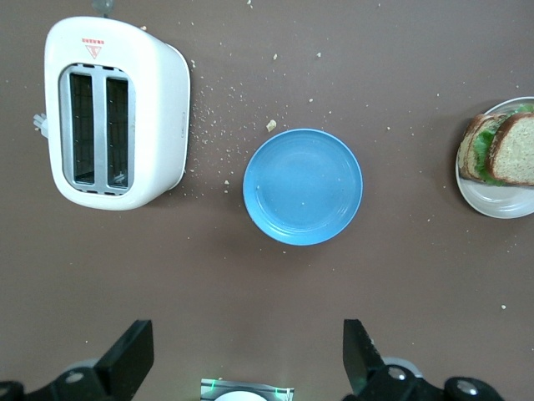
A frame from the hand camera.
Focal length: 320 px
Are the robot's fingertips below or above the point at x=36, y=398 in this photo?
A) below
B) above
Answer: B
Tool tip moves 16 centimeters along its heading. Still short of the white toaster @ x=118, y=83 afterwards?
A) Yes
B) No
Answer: A
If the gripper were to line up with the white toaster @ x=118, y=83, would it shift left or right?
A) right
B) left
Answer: B
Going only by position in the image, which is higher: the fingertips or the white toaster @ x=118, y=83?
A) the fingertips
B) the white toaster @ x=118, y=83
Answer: B
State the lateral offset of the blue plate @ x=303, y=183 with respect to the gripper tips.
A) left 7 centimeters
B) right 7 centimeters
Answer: B
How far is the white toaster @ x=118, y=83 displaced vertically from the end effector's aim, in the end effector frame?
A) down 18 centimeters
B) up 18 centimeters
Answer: B
